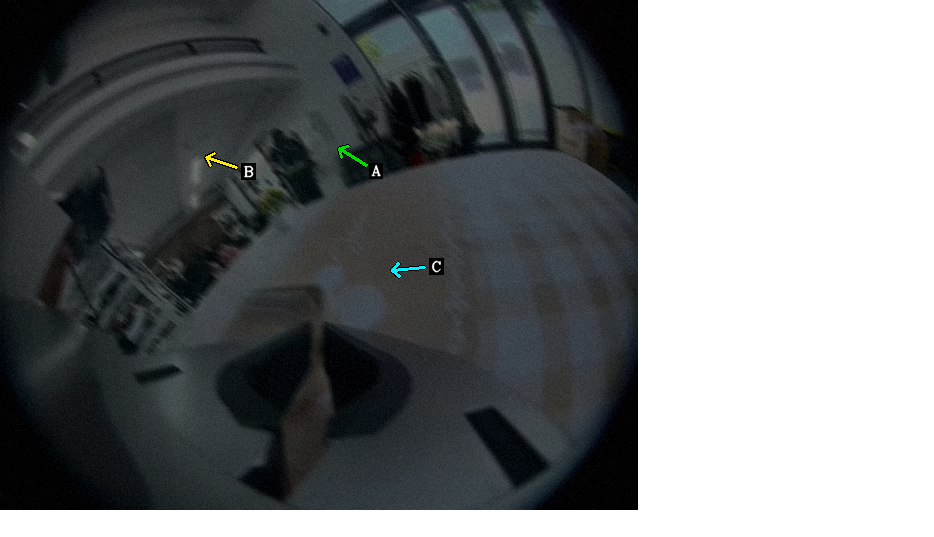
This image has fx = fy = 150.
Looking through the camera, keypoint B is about 301 cm away.
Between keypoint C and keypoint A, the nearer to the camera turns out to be keypoint C.
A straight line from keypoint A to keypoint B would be 338 cm long.
